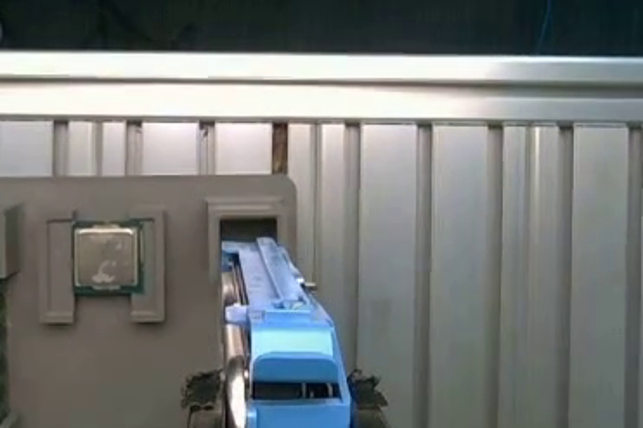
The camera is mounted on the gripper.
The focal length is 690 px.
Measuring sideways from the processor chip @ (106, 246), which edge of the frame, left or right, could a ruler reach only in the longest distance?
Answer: right
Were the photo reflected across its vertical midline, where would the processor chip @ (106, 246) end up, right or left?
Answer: right
